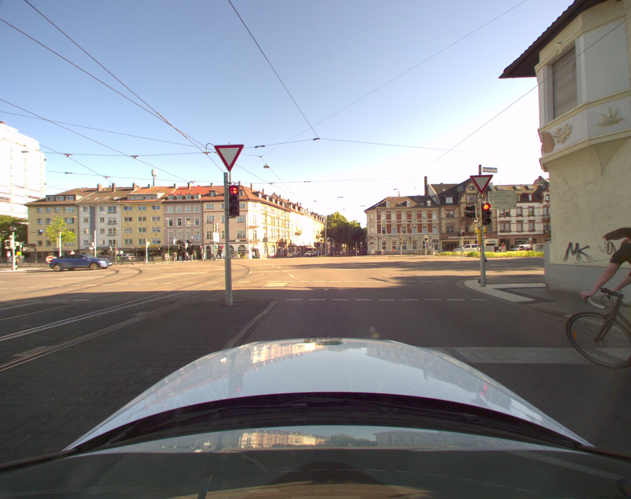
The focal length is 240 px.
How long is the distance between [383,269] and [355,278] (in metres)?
5.63

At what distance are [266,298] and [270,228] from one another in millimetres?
58723

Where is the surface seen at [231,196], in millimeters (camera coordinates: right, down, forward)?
(-2384, -1384, 6372)

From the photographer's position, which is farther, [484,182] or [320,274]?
[320,274]

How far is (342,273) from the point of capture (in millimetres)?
14332

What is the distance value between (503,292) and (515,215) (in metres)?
64.8

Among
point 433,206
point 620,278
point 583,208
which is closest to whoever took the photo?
point 620,278

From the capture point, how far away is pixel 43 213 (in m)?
58.9

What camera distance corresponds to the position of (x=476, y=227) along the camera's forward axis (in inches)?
1214

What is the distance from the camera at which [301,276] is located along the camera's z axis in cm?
1289

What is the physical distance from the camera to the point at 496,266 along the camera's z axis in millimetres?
17319

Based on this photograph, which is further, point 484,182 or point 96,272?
point 96,272

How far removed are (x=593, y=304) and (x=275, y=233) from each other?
2634 inches

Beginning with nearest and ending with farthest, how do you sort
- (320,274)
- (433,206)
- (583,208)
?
(583,208) → (320,274) → (433,206)

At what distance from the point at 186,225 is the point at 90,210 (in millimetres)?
23855

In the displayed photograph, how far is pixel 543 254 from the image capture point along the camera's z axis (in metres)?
7.75

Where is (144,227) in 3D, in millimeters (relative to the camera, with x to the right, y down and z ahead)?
(-43340, -4994, 58469)

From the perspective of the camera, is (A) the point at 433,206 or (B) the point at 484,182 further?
(A) the point at 433,206

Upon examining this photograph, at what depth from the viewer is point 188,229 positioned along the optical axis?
5831cm

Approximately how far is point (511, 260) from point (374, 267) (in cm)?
1481

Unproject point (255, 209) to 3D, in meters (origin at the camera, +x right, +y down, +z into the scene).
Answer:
(-16.03, -9.50, 58.92)

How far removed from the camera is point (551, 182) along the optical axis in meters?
7.47

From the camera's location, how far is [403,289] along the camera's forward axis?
857cm
